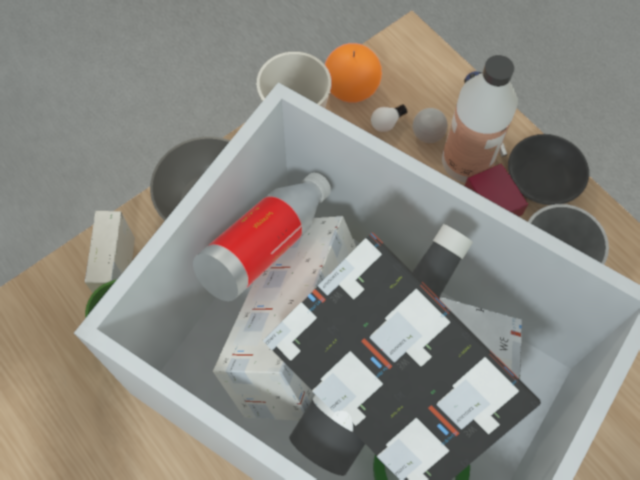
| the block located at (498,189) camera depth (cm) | 93.8 |
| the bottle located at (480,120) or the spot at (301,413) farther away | bottle located at (480,120) |
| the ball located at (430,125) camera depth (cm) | 96.3 |
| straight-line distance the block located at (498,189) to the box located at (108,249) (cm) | 44.8 |
